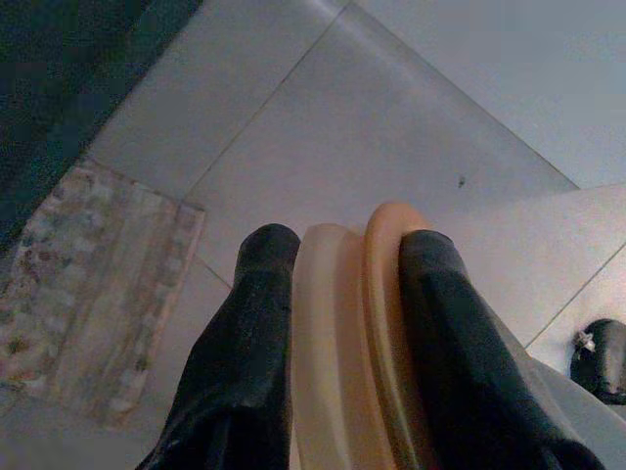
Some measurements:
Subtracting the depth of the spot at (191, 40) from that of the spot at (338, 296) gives -60 centimetres.
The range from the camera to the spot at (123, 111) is 69 centimetres.
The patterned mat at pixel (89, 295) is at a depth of 70 centimetres.
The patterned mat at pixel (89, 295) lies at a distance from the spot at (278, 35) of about 56 centimetres.
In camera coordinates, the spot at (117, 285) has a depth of 69 centimetres.
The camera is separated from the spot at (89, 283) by 70 centimetres.
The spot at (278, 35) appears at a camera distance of 66 centimetres.
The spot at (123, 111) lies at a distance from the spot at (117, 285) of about 31 centimetres.
